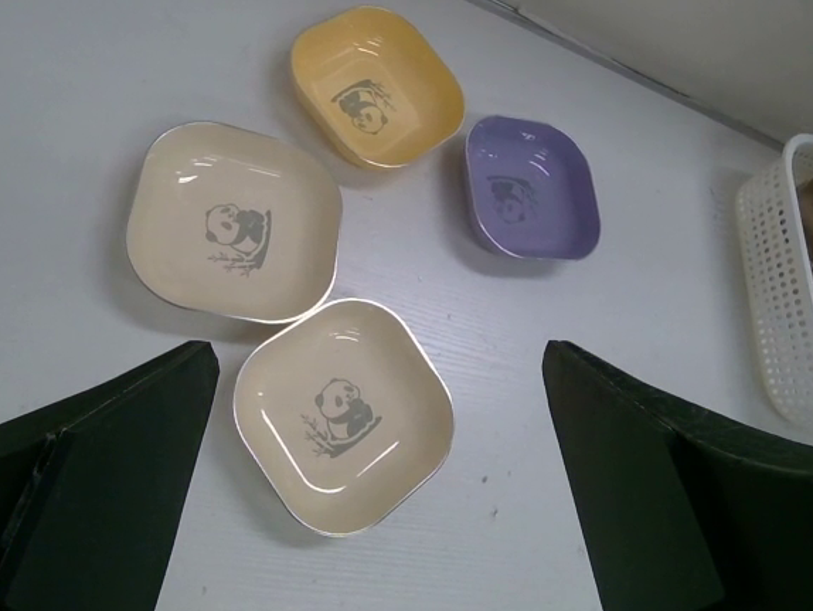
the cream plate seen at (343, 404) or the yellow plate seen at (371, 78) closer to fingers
The closer one is the cream plate.
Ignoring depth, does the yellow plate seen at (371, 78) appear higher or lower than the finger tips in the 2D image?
The yellow plate seen at (371, 78) is higher in the 2D image.
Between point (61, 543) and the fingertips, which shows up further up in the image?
The fingertips are further up in the image.
